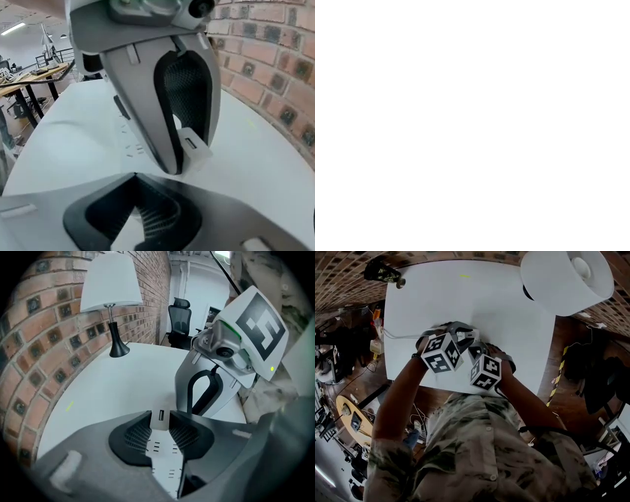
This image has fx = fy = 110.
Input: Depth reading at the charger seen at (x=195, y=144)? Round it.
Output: roughly 4 inches
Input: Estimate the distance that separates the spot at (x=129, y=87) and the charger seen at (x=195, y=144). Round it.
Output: roughly 3 inches
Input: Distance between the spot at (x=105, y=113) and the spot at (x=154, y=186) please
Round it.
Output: roughly 8 inches
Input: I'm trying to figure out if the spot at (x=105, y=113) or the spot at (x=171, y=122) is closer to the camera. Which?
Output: the spot at (x=171, y=122)
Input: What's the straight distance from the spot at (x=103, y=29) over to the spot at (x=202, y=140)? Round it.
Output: roughly 5 inches
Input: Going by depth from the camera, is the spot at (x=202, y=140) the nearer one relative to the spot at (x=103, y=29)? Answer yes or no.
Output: no
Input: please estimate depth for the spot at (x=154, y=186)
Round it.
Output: roughly 3 inches
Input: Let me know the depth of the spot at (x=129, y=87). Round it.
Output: roughly 3 inches
